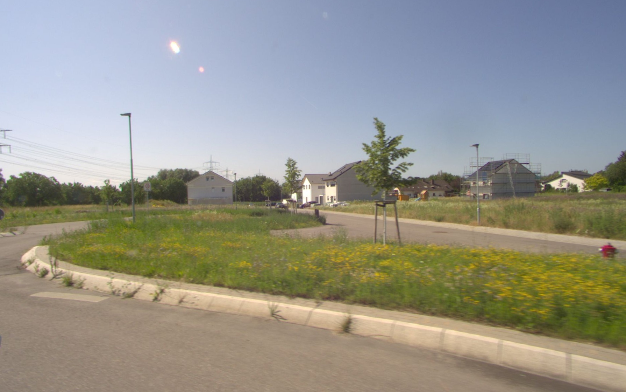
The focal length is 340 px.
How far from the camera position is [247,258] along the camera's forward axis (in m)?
6.98

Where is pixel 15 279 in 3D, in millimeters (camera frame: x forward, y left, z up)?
(6538, 5793, -1561)

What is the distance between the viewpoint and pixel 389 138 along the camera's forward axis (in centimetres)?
1111

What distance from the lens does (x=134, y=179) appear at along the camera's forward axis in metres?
20.7

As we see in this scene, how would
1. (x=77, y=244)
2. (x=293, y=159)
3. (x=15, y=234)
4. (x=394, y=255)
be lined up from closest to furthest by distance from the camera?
(x=394, y=255), (x=77, y=244), (x=15, y=234), (x=293, y=159)

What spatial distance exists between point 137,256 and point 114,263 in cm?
56

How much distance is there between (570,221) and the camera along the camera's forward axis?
1756 cm

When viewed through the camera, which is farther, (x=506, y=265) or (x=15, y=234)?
(x=15, y=234)

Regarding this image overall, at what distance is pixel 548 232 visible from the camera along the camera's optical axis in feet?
58.4

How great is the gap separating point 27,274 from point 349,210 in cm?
4029

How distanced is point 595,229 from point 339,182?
174ft

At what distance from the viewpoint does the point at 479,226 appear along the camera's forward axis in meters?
22.1

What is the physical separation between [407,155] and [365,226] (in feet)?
42.8

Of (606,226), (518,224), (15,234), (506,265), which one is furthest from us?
(518,224)

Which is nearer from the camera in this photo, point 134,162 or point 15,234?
point 15,234

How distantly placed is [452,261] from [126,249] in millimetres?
7040

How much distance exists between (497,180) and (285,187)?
63.8 meters

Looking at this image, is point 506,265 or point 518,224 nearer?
point 506,265

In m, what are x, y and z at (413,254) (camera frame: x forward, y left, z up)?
(6.72, -1.95, -1.10)

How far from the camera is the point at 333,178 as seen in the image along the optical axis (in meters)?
69.0

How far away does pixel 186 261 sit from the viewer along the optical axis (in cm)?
675

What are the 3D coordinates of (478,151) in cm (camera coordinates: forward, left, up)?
(2227, -1062, 271)

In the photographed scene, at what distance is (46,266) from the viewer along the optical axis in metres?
6.88
